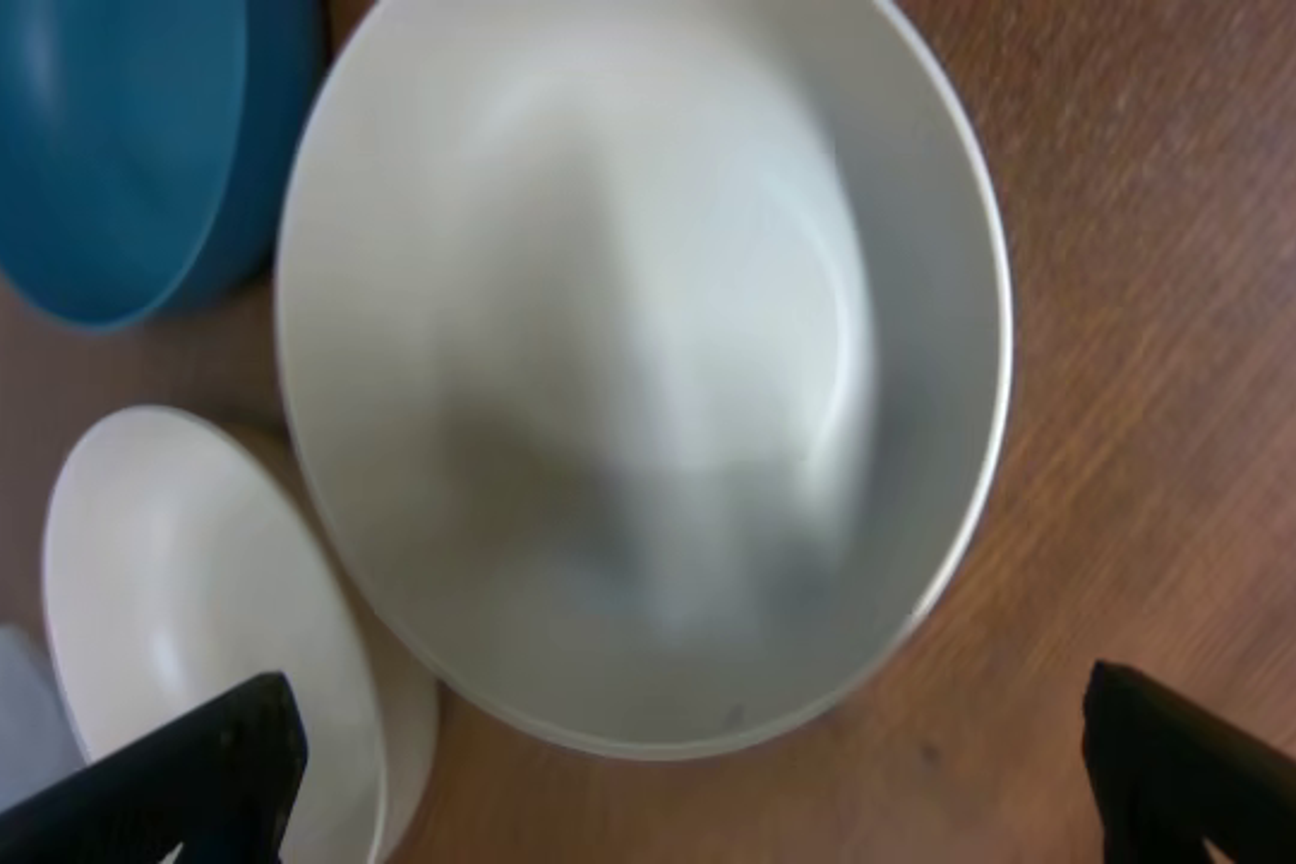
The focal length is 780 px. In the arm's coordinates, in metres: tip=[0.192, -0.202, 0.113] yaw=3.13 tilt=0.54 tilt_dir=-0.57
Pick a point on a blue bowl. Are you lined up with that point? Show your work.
Blue bowl: at (118, 106)
Where the gripper would land: (891, 503)
Error right in the picture ≈ -0.328 m
Error up in the picture ≈ 0.134 m
Picture right, in the arm's axes = (cos(yaw), sin(yaw)) = (cos(3.13), sin(3.13)) = (-1.000, 0.012)
Picture up, in the arm's axes = (-sin(yaw), cos(yaw)) = (-0.012, -1.000)
Move = error right × picture right + error up × picture up = -0.328 × (-1.000, 0.012) + 0.134 × (-0.012, -1.000) = (0.326, -0.138) m
Target = tip + move = (0.192, -0.202) + (0.326, -0.138) = (0.518, -0.340) m
Length of the move = √(0.326² + (-0.138)²) = 0.354 m
Lined up (within 0.02 m)? 0.354 ≥ 0.02, so no
